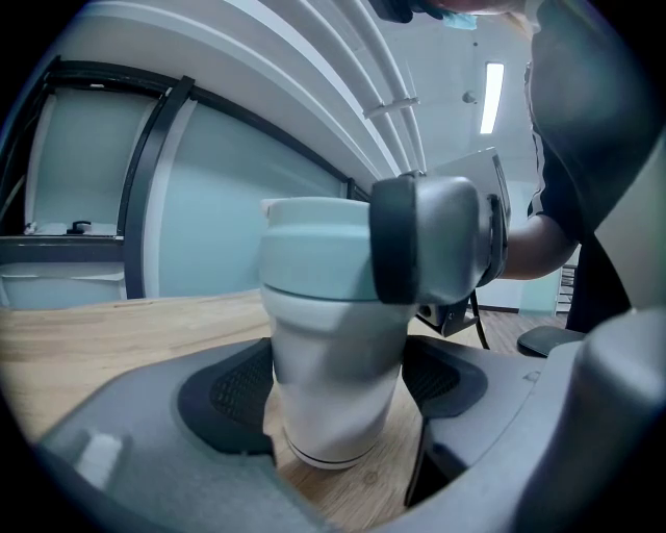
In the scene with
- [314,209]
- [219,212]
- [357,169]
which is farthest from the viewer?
[357,169]

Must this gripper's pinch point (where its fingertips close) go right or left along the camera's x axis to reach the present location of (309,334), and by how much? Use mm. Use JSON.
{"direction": "left", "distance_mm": 18}

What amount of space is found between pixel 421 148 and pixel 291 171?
129.8 centimetres

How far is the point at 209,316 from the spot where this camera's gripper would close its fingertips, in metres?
0.36

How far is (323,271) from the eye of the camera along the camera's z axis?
5.0cm

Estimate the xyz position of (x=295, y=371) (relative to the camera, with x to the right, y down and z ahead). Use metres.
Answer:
(-0.019, 0.050, 0.063)

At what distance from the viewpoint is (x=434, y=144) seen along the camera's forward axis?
7.454 ft

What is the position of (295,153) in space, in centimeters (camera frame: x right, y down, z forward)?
(-33.1, -90.3, 110.2)

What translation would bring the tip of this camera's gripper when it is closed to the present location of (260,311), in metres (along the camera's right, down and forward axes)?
(-0.204, 0.071, 0.268)

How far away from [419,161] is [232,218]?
6.240ft

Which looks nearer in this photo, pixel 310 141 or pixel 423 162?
pixel 310 141

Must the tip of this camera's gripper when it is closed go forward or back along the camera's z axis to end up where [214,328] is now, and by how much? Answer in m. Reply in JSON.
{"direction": "forward", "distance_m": 0.143}

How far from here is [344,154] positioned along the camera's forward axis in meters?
1.21

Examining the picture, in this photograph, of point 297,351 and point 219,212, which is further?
point 219,212

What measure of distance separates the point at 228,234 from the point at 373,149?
1.52m

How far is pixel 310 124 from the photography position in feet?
2.80

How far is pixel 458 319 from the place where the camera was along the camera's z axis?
0.357 ft

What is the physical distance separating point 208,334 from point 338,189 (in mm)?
1718

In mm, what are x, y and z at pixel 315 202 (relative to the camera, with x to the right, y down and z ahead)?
(-7, -21, 50)

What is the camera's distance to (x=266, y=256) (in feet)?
0.20

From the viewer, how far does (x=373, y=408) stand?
6.7cm

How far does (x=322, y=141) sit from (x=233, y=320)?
132.0 cm

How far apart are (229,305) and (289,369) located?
43.3 cm

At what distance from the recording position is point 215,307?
0.36 metres

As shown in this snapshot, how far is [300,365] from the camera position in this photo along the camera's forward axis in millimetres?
61

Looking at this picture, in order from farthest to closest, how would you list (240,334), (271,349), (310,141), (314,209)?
(310,141) → (240,334) → (271,349) → (314,209)

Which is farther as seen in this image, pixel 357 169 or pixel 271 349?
pixel 357 169
